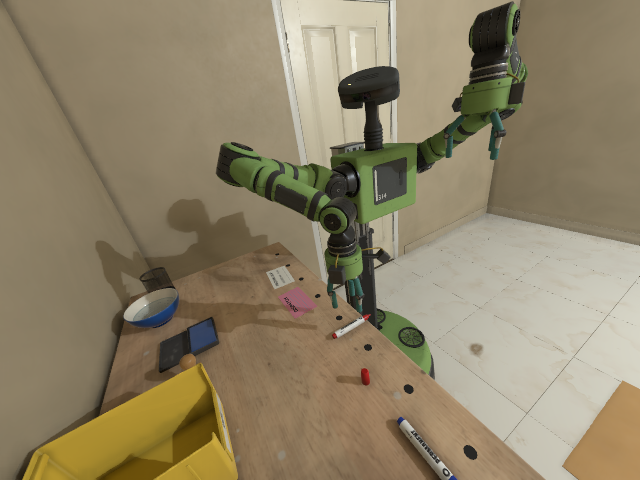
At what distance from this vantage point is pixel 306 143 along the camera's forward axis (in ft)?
5.31

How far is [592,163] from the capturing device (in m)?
2.15

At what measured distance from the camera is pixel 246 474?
1.278 feet

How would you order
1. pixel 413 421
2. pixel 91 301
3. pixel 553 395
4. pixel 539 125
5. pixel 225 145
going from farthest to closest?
pixel 539 125 → pixel 553 395 → pixel 91 301 → pixel 225 145 → pixel 413 421

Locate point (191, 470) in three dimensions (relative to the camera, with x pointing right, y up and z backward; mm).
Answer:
(-172, -309, -323)

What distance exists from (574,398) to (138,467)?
174.8 centimetres

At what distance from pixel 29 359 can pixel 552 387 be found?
1937 millimetres

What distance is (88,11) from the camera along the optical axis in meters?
0.97

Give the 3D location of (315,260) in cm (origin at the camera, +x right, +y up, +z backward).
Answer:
(-3.7, -16.6, -195.1)

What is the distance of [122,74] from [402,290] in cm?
217.6

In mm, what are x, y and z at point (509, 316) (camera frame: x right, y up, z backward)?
(1284, -518, -1630)

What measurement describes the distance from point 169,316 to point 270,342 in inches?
13.68

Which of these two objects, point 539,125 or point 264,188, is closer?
point 264,188

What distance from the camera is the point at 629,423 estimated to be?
104.3cm

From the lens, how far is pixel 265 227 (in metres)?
1.65

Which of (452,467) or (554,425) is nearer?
(452,467)

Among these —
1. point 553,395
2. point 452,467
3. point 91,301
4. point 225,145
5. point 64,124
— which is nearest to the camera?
point 452,467

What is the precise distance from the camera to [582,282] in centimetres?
180.0

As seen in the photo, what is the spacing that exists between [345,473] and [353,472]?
1.2cm

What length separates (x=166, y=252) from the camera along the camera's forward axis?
1.39 m

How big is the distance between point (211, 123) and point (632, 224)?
340.1 centimetres

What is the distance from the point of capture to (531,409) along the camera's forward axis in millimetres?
1145

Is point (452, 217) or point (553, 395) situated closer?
point (553, 395)
